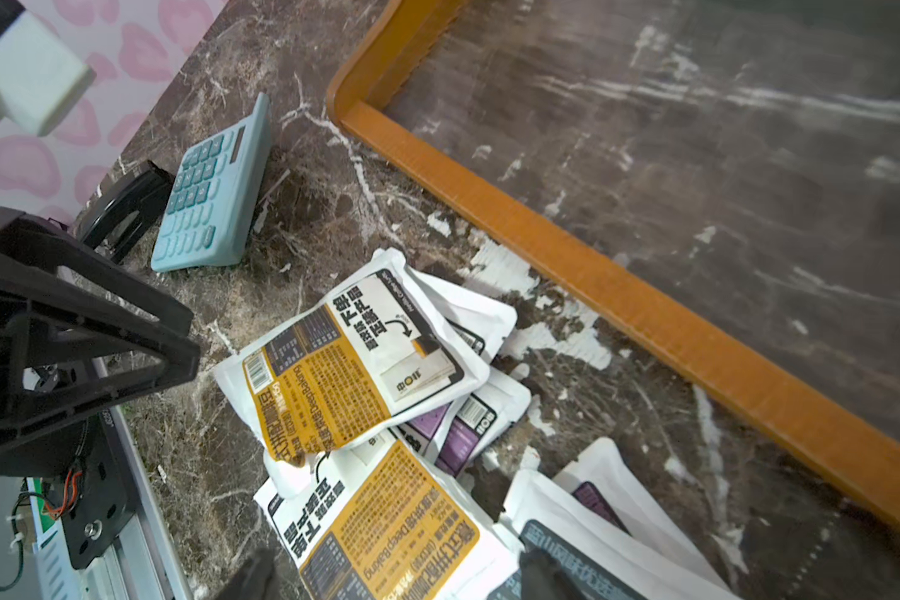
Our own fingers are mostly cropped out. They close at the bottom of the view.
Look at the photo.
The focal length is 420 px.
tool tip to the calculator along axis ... 294mm.
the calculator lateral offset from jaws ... 147mm left.
